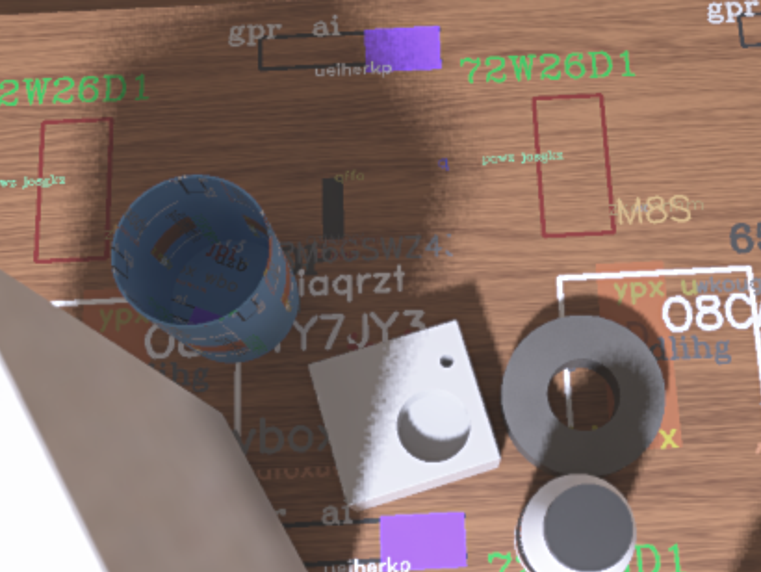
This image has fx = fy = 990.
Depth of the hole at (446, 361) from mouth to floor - 1.0 cm
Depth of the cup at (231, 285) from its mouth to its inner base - 7.1 cm
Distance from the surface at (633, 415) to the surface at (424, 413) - 9.1 cm
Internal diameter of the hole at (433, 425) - 3.1 cm
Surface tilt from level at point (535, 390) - 0°
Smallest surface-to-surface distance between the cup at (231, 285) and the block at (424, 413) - 2.5 cm
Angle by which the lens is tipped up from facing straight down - 17°
